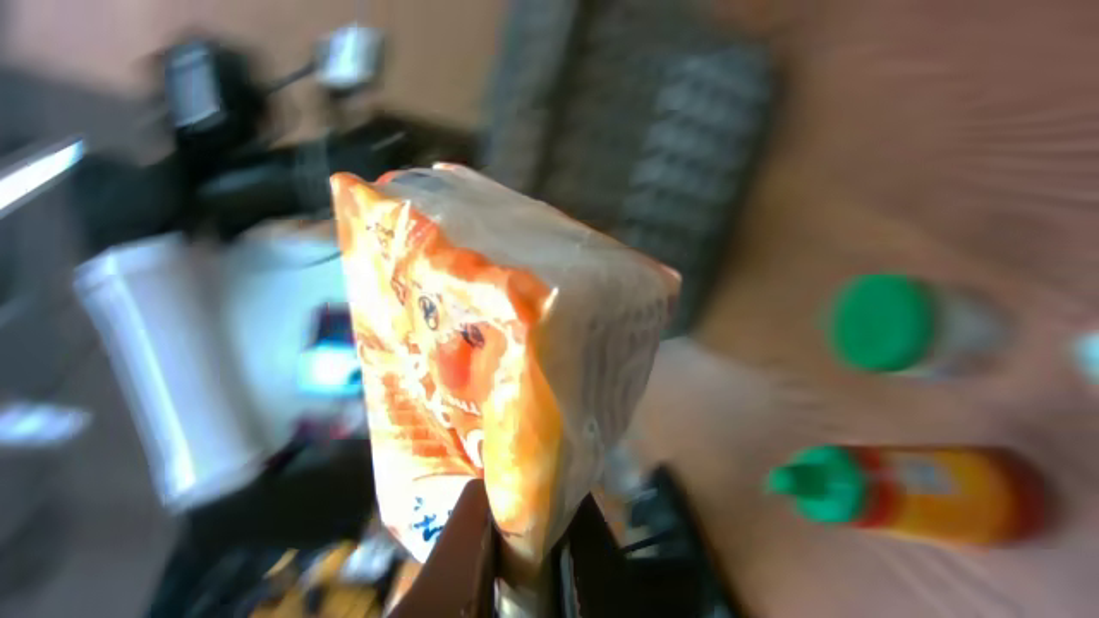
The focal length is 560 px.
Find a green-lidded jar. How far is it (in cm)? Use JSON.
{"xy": [914, 327], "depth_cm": 34.1}
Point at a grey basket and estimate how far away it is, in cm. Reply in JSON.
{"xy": [631, 95], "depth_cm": 51.8}
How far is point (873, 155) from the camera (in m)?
0.502
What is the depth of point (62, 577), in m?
1.850
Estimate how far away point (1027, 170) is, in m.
0.380
